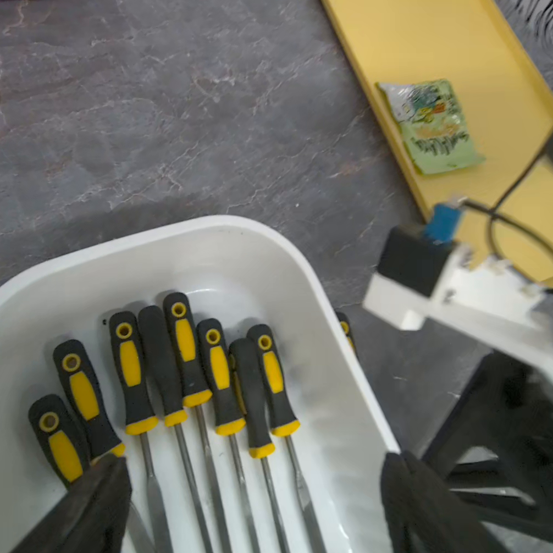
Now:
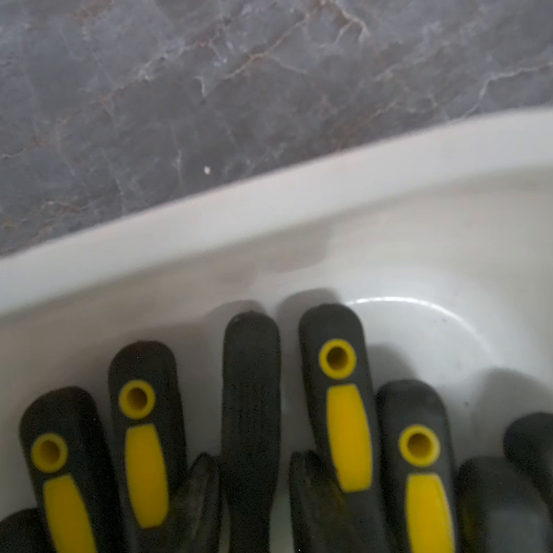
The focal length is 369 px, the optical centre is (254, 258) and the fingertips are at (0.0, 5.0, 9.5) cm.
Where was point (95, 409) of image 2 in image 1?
[85, 347]
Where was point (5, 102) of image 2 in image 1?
[2, 208]
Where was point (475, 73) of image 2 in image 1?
[223, 204]
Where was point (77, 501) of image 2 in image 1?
[86, 382]
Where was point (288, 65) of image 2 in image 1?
[149, 198]
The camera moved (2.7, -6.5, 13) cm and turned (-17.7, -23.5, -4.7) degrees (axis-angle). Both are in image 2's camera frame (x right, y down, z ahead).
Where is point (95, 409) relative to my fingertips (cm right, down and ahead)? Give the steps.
Match in image 1: (85, 347)
Lens distortion: small
With the camera's turn undone = (85, 347) rotated by (17.7, 23.5, 4.7) degrees = (248, 220)
Disparity in y = 220 − 409 = -189 px
Pixels from centre = 220 − 258 = -38 px
Depth = (focal length × move down − pixels from centre × move ahead) ÷ disparity = (369 × (-6.5) − (-38) × 13) ÷ (-189) = (-2398.5 − (-494)) ÷ (-189) = -1904.5 ÷ (-189) = 10.1 cm
Right of the camera ≈ -4.4 cm
Down from the camera ≈ 3.9 cm
From the fingertips = (right, down, depth) − fingertips = (-4.4, 3.9, 10.1) − (0.0, 5.0, 9.5) = (-4.4, -1.1, 0.6) cm
Between the fingers? maybe
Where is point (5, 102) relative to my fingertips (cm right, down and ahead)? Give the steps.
Match in image 1: (2, 208)
Lens distortion: small
With the camera's turn undone = (2, 208) rotated by (17.7, 23.5, 4.7) degrees = (180, 87)
Disparity in x = 180 − 5 = 175 px
Pixels from centre = 180 − 254 = -74 px
Depth = (focal length × move right − pixels from centre × move ahead) ÷ disparity = (369 × 2.7 − (-74) × 13) ÷ 175 = (996.3 − (-962)) ÷ 175 = 1958.3 ÷ 175 = 11.2 cm
Right of the camera ≈ -7.6 cm
Down from the camera ≈ -4.5 cm
From the fingertips = (right, down, depth) − fingertips = (-7.6, -4.5, 11.2) − (0.0, 5.0, 9.5) = (-7.6, -9.5, 1.7) cm
Between the fingers? no
